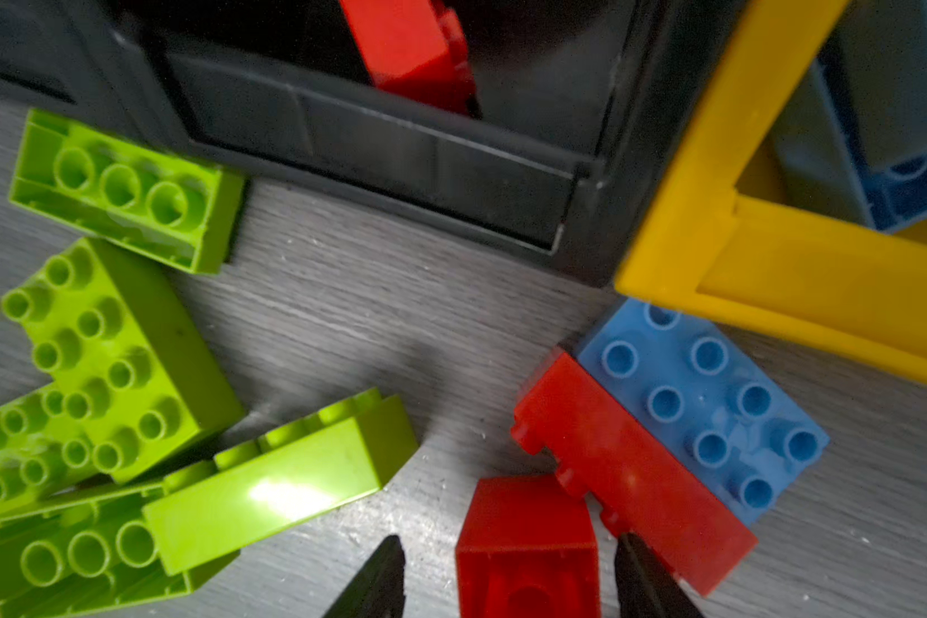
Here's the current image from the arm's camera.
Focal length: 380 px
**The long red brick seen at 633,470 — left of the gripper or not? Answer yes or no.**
No.

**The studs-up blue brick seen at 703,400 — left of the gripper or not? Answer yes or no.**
No.

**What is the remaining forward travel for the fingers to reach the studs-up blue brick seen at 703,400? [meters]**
0.021 m.

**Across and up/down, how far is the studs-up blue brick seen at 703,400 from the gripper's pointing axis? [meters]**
Right: 0.052 m, then up: 0.028 m.

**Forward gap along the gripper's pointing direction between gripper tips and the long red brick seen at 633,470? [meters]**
0.006 m.

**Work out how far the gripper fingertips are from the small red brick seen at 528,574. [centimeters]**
1.0 cm.

